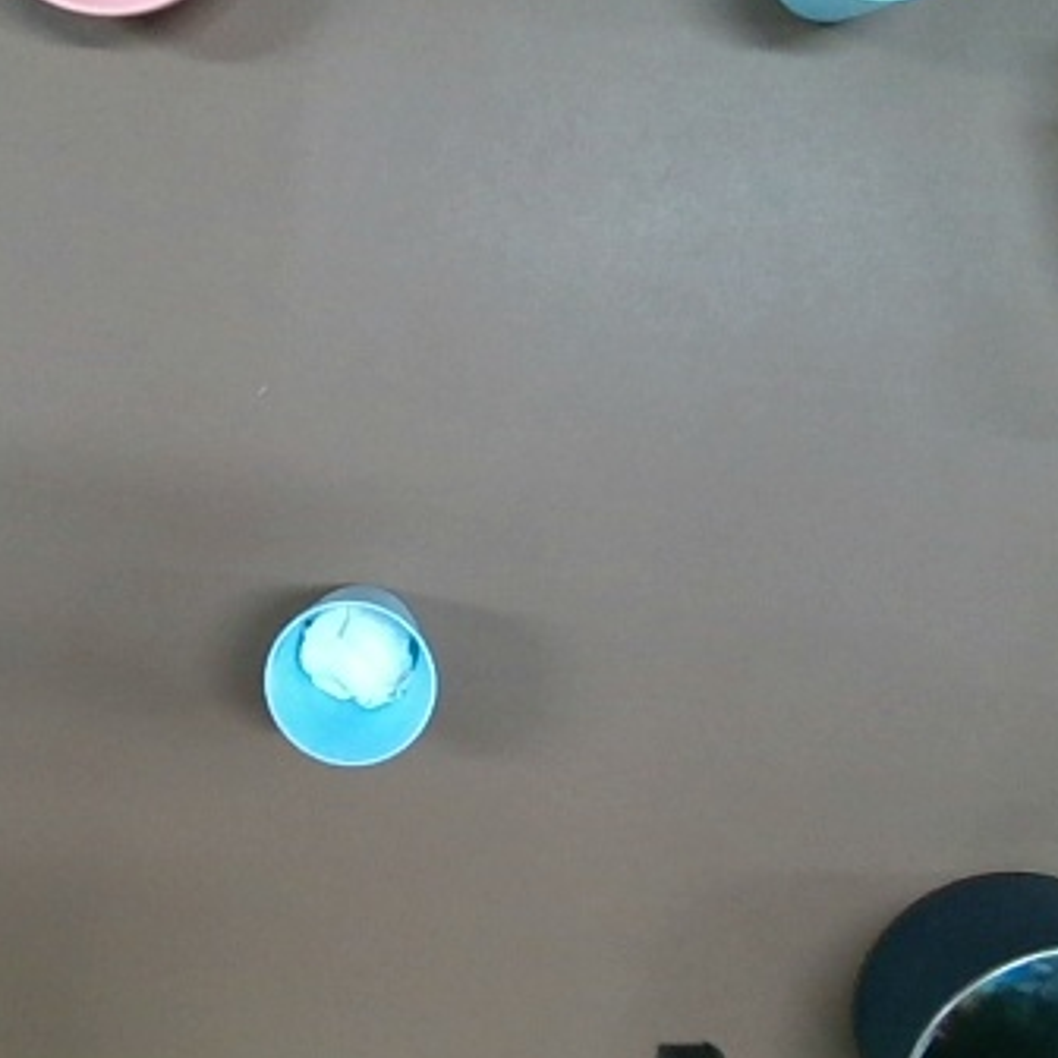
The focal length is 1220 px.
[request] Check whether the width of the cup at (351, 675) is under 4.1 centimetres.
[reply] No
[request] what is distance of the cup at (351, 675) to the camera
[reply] Approximately 600 millimetres
